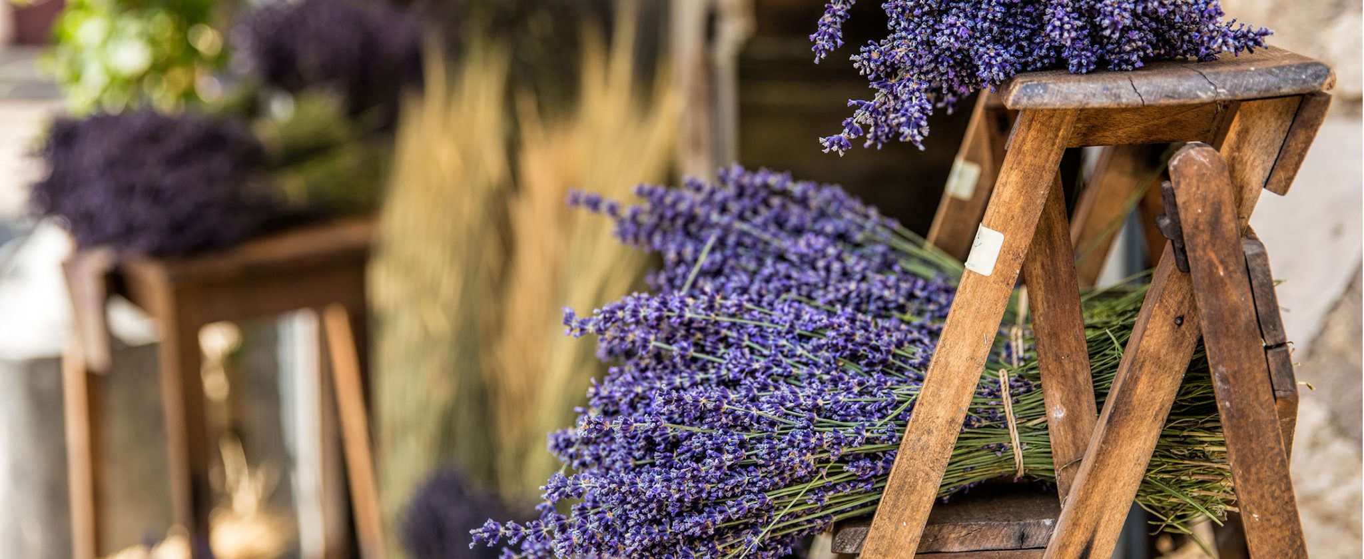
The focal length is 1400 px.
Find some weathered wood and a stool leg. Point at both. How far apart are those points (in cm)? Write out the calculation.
Weathered wood: at (1171, 82), depth ≈ 114.7 cm
Stool leg: at (1061, 341), depth ≈ 124.2 cm
Gap across the image ≈ 22.5 cm
Depth gap = 124.2 - 114.7 = 9.5 cm
Distance = √(gap across the image² + depth gap²) = √(22.5² + 9.5²) = 24.4 cm
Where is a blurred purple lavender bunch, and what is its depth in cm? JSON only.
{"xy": [154, 182], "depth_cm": 204.7}
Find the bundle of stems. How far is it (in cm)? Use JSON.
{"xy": [439, 276], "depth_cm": 213.5}
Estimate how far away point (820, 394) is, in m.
1.247
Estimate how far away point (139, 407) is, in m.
2.396
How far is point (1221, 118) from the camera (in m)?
1.205
